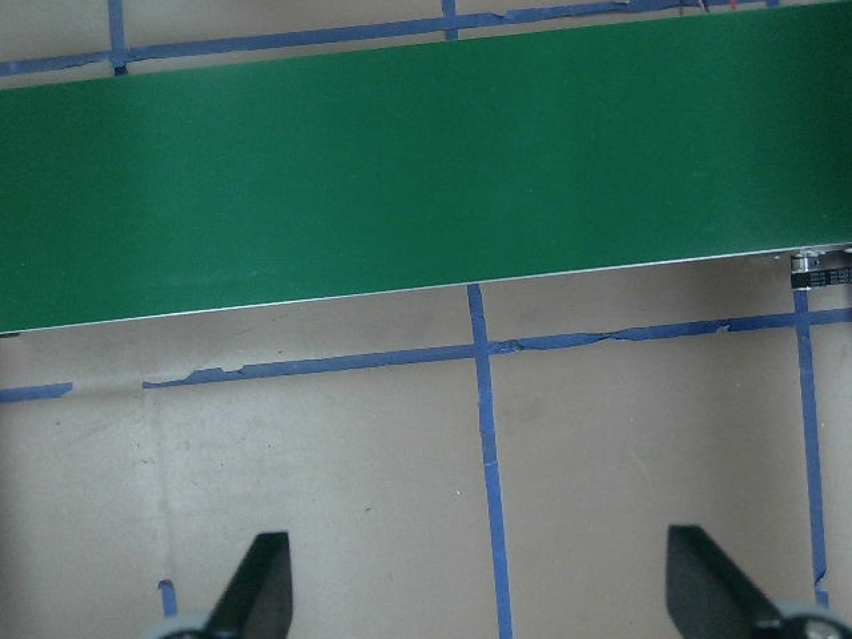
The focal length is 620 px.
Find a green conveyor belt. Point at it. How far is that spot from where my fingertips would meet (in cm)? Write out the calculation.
Where the fingertips would meet: pixel (474, 542), depth ≈ 16.0 cm
Green conveyor belt: pixel (660, 140), depth ≈ 38.1 cm
Ahead = object depth − fingertip depth = 38.1 − 16.0 = 22.1 cm
Right of the fingertips ≈ 13.1 cm
Down from the fingertips ≈ -16.8 cm
Total distance = √(ahead² + right² + down²) = √(22.1² + 13.1² + (-16.8)²) = 30.7 cm
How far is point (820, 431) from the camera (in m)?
0.458
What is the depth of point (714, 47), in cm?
37.9
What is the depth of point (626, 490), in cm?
45.9
